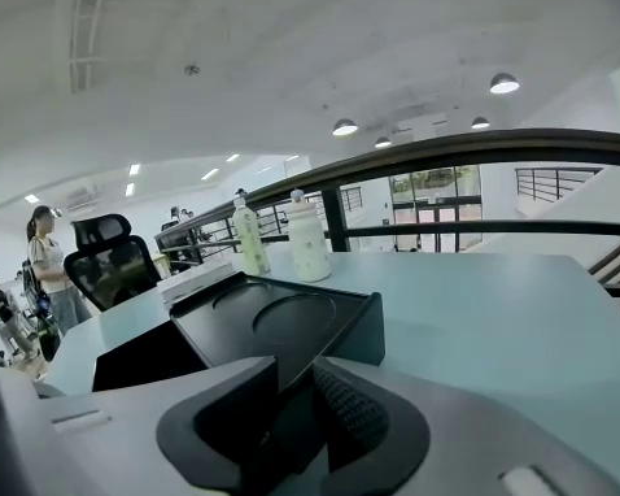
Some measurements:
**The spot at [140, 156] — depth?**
2.08 m

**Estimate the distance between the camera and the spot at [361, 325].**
0.16 m

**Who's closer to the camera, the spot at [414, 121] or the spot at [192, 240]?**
The spot at [192, 240]

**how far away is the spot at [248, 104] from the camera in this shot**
3.21 m

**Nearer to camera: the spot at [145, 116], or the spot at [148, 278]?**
The spot at [148, 278]

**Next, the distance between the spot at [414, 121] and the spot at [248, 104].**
4.16 m

